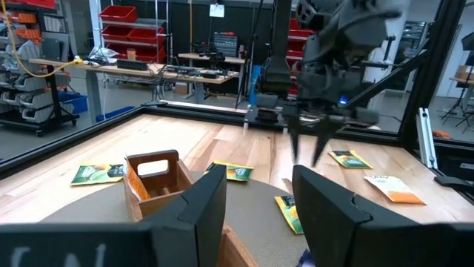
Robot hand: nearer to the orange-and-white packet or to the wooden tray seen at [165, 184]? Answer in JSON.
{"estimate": "wooden tray"}
